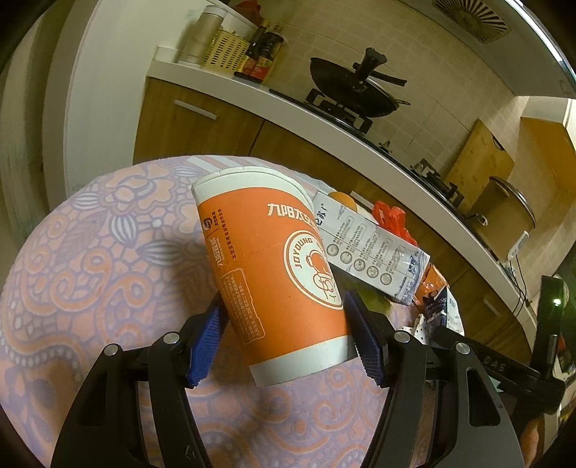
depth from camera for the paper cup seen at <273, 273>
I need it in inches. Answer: roughly 3.7 in
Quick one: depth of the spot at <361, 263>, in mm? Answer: roughly 191 mm
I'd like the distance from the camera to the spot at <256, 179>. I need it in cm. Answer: roughly 11.4 cm
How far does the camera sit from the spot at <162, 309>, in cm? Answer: roughly 12.1 cm
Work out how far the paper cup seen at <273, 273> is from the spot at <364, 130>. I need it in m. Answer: roughly 0.679 m
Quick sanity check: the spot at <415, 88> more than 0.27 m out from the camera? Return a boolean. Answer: true
